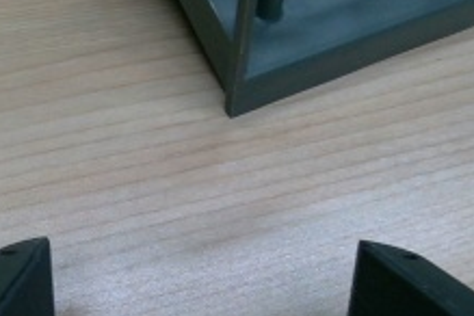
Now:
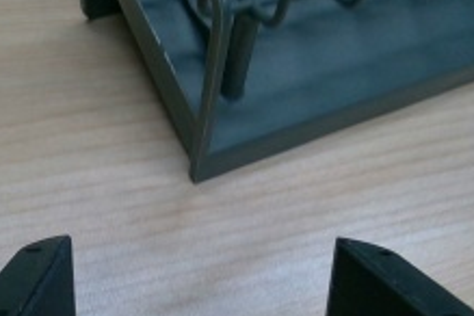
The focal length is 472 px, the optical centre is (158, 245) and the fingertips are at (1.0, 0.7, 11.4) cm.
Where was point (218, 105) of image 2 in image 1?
[255, 27]
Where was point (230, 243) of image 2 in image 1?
[272, 177]
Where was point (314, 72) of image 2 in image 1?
out of view
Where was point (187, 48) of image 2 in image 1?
out of view
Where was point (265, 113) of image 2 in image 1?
[306, 35]
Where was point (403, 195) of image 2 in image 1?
[467, 122]
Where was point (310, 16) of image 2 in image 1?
out of view
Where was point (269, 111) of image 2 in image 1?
[311, 32]
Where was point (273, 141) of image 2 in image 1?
[317, 69]
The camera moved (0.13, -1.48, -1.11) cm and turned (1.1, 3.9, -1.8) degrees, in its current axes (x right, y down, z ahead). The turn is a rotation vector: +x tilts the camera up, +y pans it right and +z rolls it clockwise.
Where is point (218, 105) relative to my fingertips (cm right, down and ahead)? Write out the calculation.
Match in image 1: (255, 27)
Lens distortion: small
Corrected for the turn = (255, 27) rotated by (-1.1, -3.9, 1.8) degrees = (228, 43)
Shift in y = 43 - 105 = -62 px
Pixels from centre = 43 - 245 = -202 px
Depth = (focal length * move down - pixels from centre * move ahead) / shift = (472 * (-1.48) - (-202) * (-1.11)) / (-62) = (-698.56 - 224.22) / (-62) = -922.78 / (-62) = 14.9 cm
Right of the camera = (x - centre x) * depth / focal length = (218 - 158) * 14.9 / 472 = 1.9 cm
Down from the camera = (y - centre y) * depth / focal length = (105 - 245) * 14.9 / 472 = -4.4 cm
Offset = (right, down, depth) - fingertips = (1.9, -4.4, 14.9) - (1.0, 0.7, 11.4) = (0.9, -5.1, 3.5) cm
Would the fingertips close on that exact spot? no
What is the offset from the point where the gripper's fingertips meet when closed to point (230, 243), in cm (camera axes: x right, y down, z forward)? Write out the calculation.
Match in image 1: (272, 177)
Lens distortion: small
Corrected for the turn = (272, 177) rotated by (-1.1, -3.9, 1.8) degrees = (240, 190)
Shift in y = 190 - 243 = -53 px
Pixels from centre = 190 - 245 = -55 px
Depth = (focal length * move down - pixels from centre * move ahead) / shift = (472 * (-1.48) - (-55) * (-1.11)) / (-53) = (-698.56 - 61.05) / (-53) = -759.61 / (-53) = 14.3 cm
Right of the camera = (x - centre x) * depth / focal length = (230 - 158) * 14.3 / 472 = 2.2 cm
Down from the camera = (y - centre y) * depth / focal length = (243 - 245) * 14.3 / 472 = -0.1 cm
Offset = (right, down, depth) - fingertips = (2.2, -0.1, 14.3) - (1.0, 0.7, 11.4) = (1.2, -0.8, 2.9) cm
Would the fingertips close on that exact spot? no
